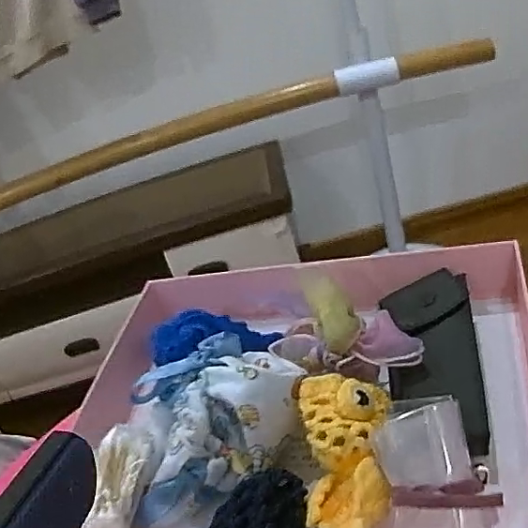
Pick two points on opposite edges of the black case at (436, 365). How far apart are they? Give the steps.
Real size ≈ 5.4 cm
Endpoints: (390, 372), (479, 359)
Size in pixels = √((479 − 390)² + (372 − 359)²) = 90 px
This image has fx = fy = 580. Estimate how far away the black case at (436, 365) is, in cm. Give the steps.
Depth = focal length × real size ÷ size in pixels = 580 × 5.4 ÷ 90 = 34.8 cm
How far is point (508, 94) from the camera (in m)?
1.57
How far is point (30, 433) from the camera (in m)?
1.38
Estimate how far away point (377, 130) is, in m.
1.26
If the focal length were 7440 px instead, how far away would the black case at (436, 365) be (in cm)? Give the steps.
Depth = focal length × real size ÷ size in pixels = 7440 × 5.4 ÷ 90 = 446.4 cm
